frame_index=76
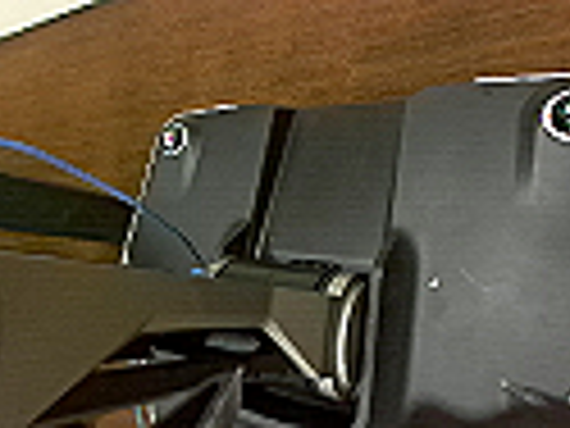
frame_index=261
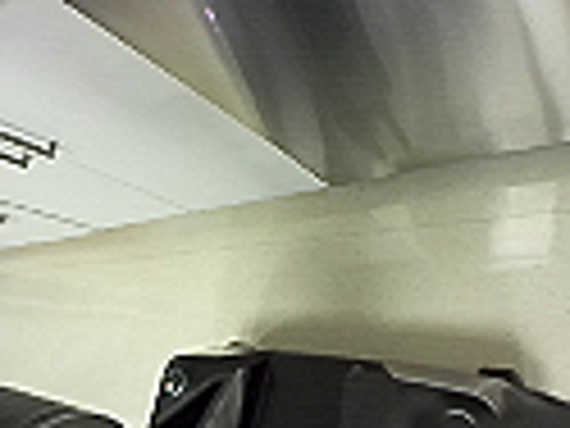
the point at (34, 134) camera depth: 86.9 cm
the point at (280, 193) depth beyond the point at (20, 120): 23.7 cm
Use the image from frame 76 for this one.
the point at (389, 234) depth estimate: 45.4 cm
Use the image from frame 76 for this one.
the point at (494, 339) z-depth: 38.2 cm
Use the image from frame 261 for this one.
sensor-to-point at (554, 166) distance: 80.8 cm
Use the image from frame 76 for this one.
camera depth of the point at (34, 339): 16.0 cm
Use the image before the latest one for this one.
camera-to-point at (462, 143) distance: 44.7 cm
